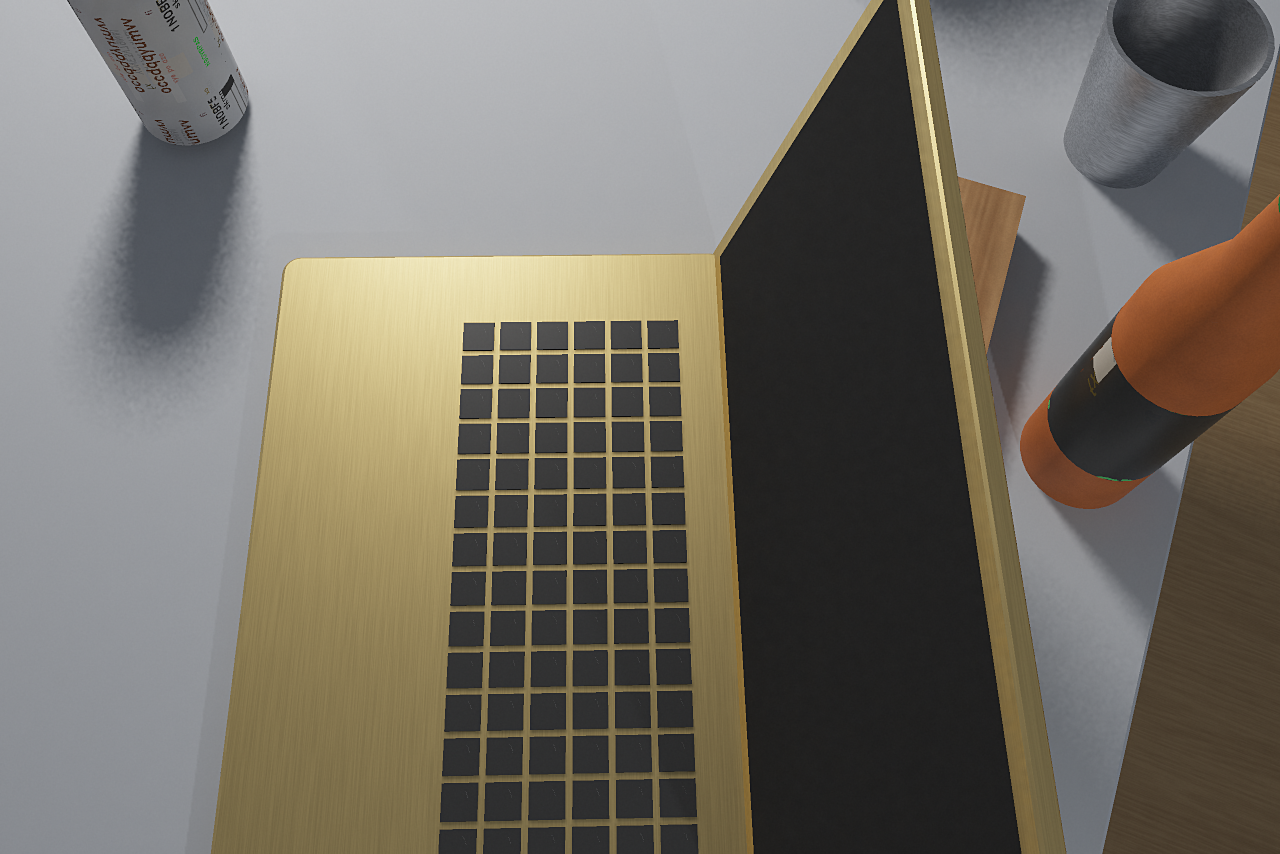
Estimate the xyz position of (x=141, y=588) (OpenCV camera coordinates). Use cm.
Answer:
(-23.8, 7.7, 52.8)

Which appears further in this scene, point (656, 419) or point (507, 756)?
point (656, 419)

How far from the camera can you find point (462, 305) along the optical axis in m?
0.578

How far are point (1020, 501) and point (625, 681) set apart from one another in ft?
0.713

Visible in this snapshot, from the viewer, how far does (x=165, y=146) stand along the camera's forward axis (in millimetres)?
629

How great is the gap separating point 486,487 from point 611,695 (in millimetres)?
117

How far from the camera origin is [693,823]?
479 mm

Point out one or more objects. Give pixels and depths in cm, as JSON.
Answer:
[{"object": "laptop", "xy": [652, 532], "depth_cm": 53.0}]

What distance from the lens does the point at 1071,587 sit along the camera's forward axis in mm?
535

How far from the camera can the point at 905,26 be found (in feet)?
1.306

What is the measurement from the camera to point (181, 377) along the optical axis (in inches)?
22.53

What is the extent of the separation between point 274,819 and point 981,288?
16.57 inches

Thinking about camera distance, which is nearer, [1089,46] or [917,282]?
[917,282]

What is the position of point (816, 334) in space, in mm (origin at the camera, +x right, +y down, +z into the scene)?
(72, -38, 450)

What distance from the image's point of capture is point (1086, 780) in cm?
50.0

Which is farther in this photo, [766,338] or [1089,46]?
[1089,46]

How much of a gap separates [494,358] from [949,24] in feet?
1.157

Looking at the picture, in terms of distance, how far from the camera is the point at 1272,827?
1170 millimetres
